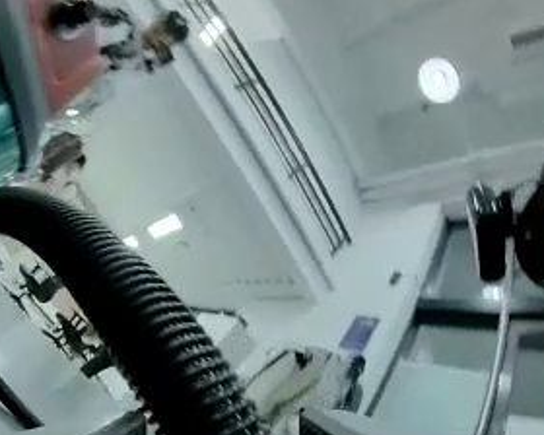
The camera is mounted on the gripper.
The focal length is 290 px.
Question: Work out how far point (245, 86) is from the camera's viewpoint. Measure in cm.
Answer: 361 centimetres

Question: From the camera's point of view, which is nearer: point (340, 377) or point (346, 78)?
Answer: Point (340, 377)

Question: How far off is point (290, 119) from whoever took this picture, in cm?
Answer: 408 centimetres

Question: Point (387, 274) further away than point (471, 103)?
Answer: No

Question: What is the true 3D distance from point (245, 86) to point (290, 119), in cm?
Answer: 79 centimetres

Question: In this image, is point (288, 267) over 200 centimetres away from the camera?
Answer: Yes

